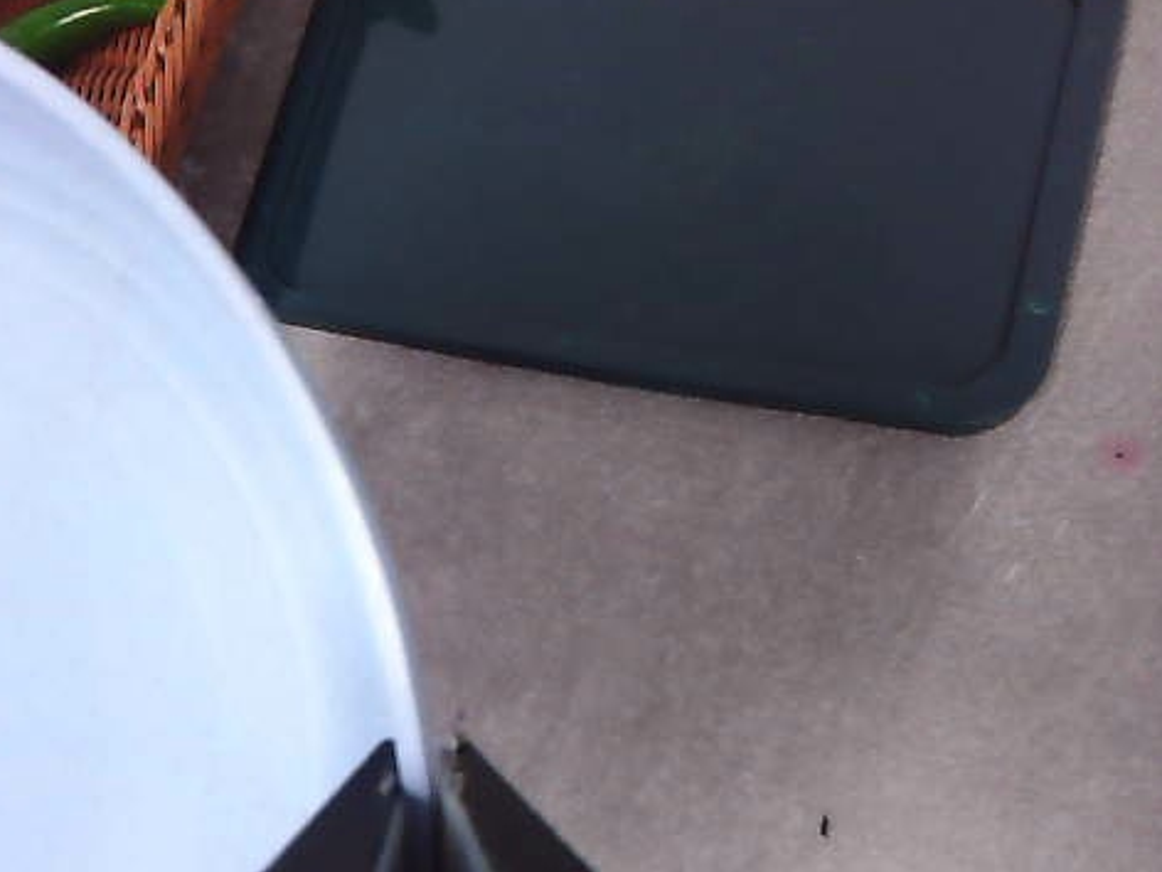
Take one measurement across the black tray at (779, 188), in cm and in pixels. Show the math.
True size ≈ 27.0 cm
Edge pixels: (291, 87), (1082, 208)
Size in pixels = √((1082 − 291)² + (208 − 87)²) = 800 px
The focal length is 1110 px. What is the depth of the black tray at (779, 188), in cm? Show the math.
Depth = focal length × true size / size in pixels = 1110 × 27.0 / 800 = 37.5 cm
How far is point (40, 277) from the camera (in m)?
0.151
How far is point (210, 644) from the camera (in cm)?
15.8
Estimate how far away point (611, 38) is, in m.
0.387
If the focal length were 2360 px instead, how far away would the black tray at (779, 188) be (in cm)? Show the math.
Depth = focal length × true size / size in pixels = 2360 × 27.0 / 800 = 79.7 cm
